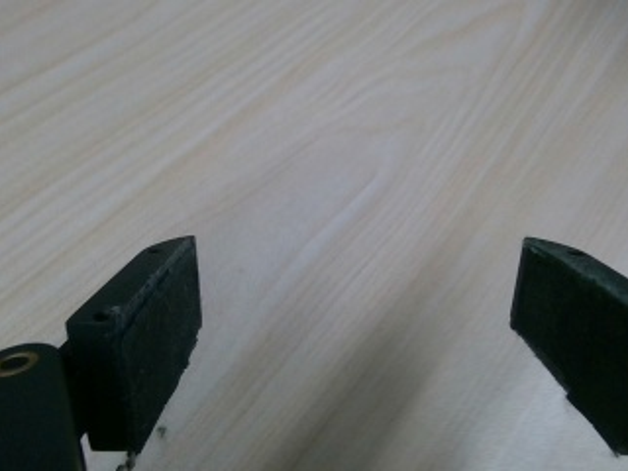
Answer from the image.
The spot at x=517, y=228 is at a depth of 15 cm.
Judging by eye, the spot at x=621, y=418 is 7 cm from the camera.
In camera coordinates, the spot at x=617, y=299 has a depth of 7 cm.
Depth-wise, the spot at x=79, y=156 exceeds the spot at x=226, y=316 by 3 cm.
